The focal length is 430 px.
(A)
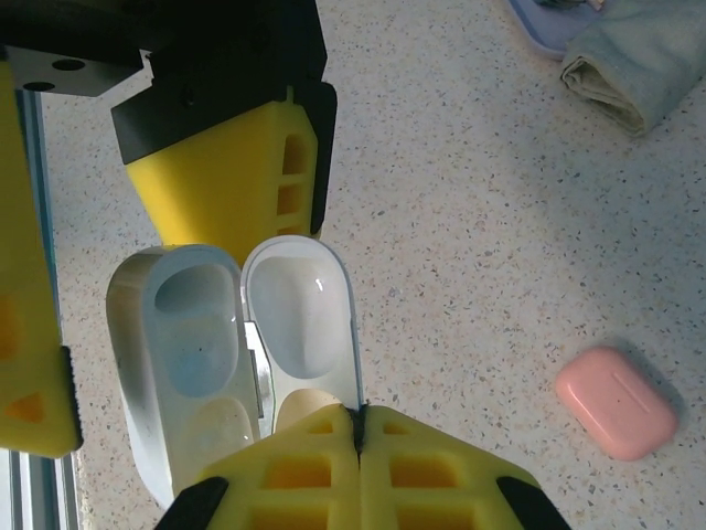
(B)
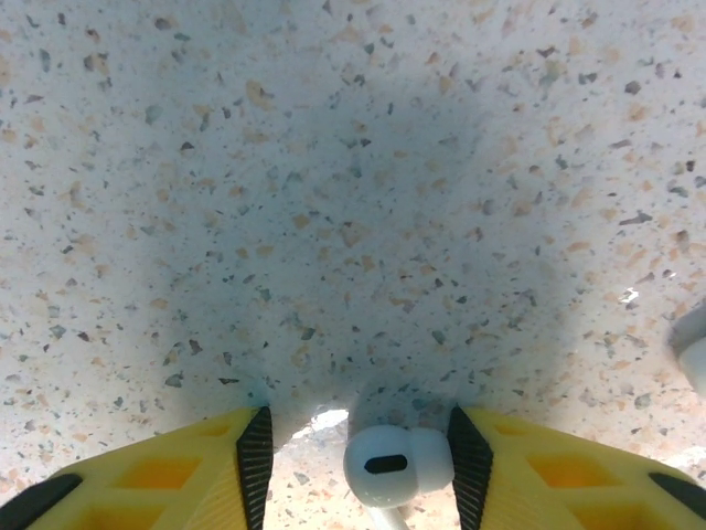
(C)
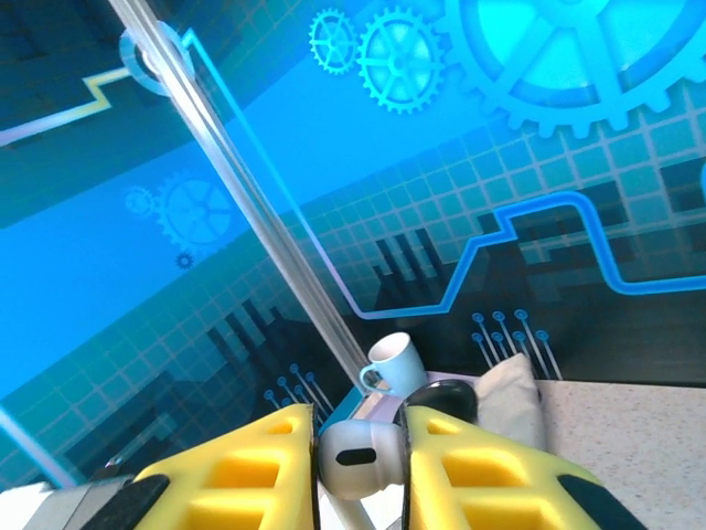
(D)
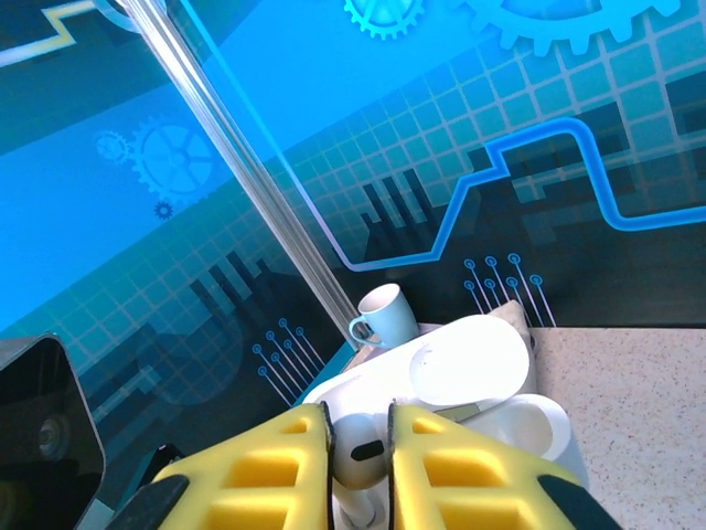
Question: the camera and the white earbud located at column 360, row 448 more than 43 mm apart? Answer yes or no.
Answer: Yes.

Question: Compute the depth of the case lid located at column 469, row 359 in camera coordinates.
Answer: 105 mm.

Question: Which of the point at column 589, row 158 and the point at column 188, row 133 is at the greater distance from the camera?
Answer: Farther: the point at column 188, row 133

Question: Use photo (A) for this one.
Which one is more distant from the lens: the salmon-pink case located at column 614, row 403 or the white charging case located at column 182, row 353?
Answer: The salmon-pink case is farther.

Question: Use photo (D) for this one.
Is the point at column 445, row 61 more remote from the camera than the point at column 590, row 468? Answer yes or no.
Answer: Yes.

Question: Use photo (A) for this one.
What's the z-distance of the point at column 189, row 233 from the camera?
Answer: About 114 mm.

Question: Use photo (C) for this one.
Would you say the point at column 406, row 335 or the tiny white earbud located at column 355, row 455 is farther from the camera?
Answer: That would be the point at column 406, row 335.

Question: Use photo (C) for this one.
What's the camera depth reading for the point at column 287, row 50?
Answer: Somewhere near 632 mm.

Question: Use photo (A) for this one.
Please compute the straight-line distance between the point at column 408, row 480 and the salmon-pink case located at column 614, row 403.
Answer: Best guess: 219 mm.

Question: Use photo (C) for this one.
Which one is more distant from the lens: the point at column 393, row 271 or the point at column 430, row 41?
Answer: I think the point at column 393, row 271.

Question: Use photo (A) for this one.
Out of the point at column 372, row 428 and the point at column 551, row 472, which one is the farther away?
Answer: I'd go with the point at column 551, row 472.

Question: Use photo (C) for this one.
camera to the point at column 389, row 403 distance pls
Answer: Depth: 814 mm.

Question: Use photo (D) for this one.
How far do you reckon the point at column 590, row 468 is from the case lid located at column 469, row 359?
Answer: That's roughly 433 mm.

